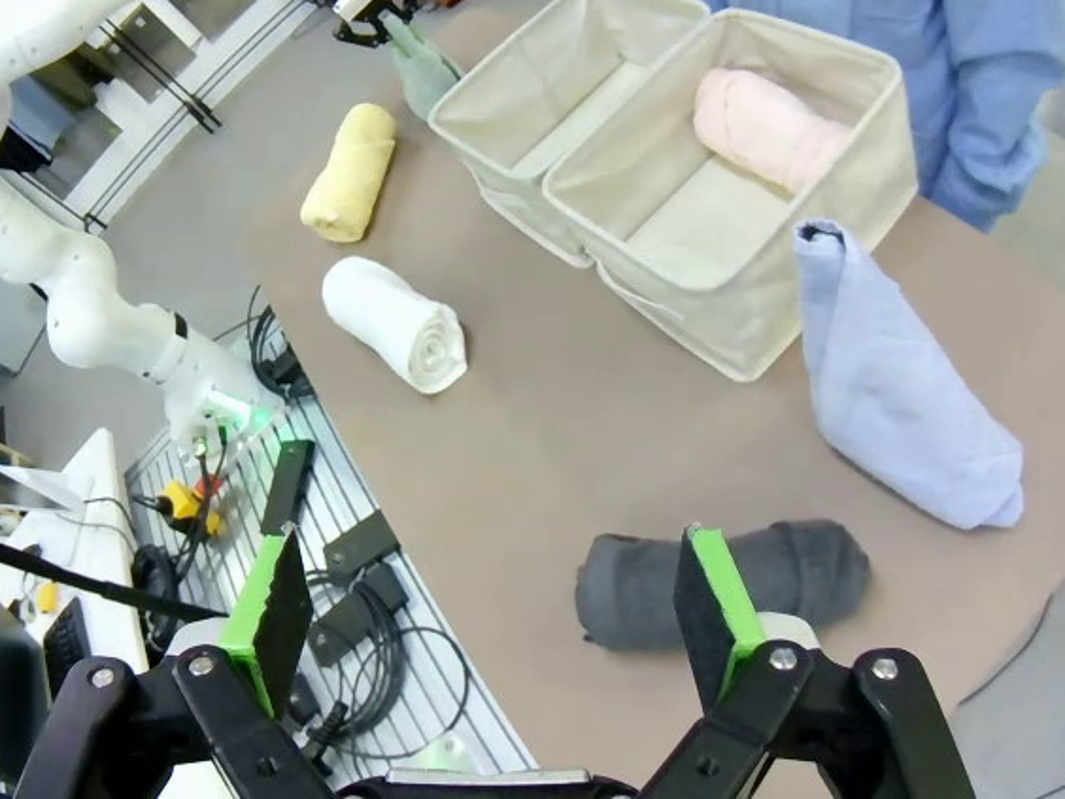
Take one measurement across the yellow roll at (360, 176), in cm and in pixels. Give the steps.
Physical size ≈ 8.1 cm
Edges: (329, 161), (380, 186)
Size in pixels = √((380 - 329)² + (186 - 161)²) = 57 px
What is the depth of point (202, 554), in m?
1.01
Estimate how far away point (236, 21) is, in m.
3.69
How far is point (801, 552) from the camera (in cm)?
40.6
